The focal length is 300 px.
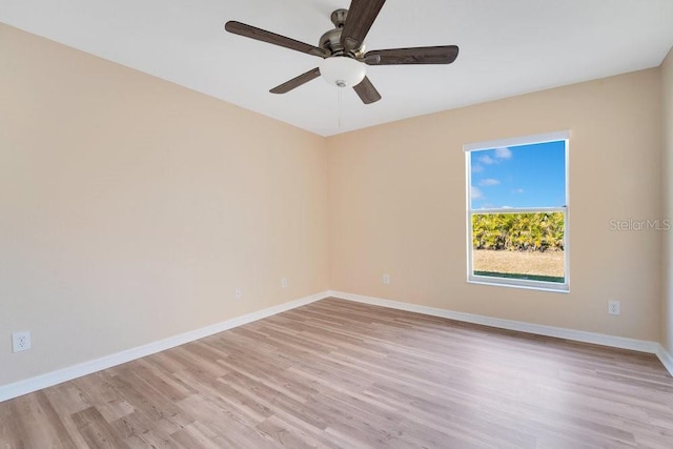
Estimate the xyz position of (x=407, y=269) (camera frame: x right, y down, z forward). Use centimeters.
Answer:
(93, 59, 400)

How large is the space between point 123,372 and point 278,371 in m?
1.22

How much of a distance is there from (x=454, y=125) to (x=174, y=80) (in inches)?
118

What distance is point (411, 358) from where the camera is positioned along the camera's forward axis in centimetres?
262

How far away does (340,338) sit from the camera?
3.09 m

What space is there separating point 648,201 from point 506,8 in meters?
2.14

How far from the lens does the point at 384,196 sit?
4.18m

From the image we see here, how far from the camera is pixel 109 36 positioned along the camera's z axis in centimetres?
217

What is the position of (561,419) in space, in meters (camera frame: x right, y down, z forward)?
(1.32, 1.14, 1.79)

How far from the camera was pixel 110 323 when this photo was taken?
8.27ft

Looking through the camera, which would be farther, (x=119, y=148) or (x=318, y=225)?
(x=318, y=225)

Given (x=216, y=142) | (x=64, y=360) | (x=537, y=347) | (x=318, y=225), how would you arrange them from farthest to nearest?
(x=318, y=225) > (x=216, y=142) > (x=537, y=347) > (x=64, y=360)

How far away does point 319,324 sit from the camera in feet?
11.5

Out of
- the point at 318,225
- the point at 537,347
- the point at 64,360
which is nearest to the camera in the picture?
the point at 64,360

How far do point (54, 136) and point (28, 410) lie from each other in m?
1.86

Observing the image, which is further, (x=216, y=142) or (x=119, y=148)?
(x=216, y=142)

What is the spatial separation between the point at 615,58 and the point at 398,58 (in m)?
2.04

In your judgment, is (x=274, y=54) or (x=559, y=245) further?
(x=559, y=245)

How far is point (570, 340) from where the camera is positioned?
2.94 m

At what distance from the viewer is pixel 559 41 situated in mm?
2217

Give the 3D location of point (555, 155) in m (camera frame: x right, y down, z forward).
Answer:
(2.22, -0.70, 3.09)

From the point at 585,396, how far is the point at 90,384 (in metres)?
3.45

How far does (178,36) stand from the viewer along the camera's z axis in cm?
216
